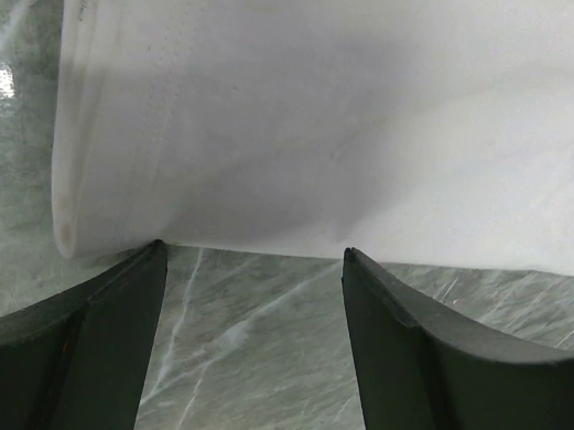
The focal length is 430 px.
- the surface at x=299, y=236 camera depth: 0.166 m
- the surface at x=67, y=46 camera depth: 0.101 m
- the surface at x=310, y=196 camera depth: 0.156 m
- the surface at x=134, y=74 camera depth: 0.110 m
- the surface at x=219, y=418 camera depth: 0.235 m
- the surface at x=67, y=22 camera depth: 0.098 m
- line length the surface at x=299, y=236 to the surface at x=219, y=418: 0.130 m
